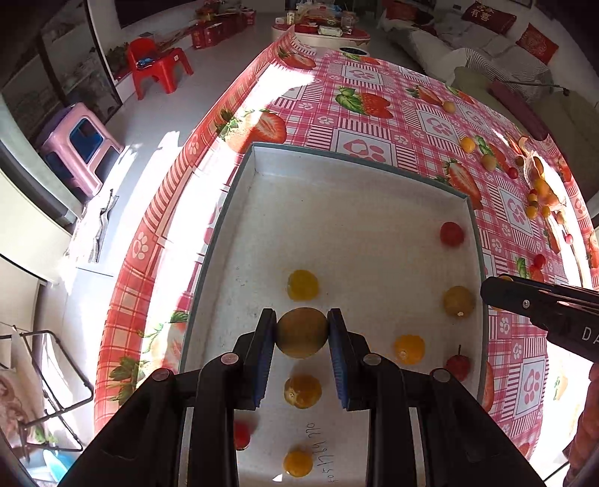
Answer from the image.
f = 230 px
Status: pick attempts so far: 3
1. Are the camera and the surface at 165,337 more than 5.5 centimetres apart? Reply YES or NO.
YES.
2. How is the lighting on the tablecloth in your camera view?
It is uneven, with bright patches of sunlight washing out parts of the cloth.
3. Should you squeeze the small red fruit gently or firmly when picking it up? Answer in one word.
Gently
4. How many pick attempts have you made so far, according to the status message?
3 attempts
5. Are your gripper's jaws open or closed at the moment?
The jaws are open, with a gap between the two fingers.
6. Is the white tray at 360,163 nearer the camera than the surface at 216,79 is? Reply YES or NO.
YES.
